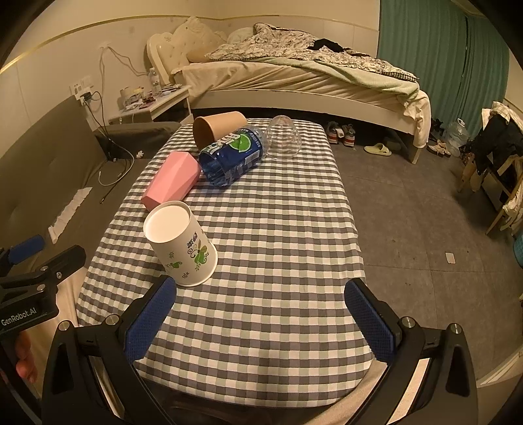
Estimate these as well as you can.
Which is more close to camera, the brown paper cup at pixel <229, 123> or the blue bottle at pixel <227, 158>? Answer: That would be the blue bottle.
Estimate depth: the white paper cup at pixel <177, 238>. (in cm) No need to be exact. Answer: Estimated at 17 centimetres.
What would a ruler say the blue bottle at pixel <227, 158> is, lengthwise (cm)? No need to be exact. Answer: Somewhere around 12 centimetres.
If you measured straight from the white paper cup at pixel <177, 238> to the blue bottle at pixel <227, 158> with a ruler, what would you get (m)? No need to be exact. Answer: The distance is about 0.16 metres.
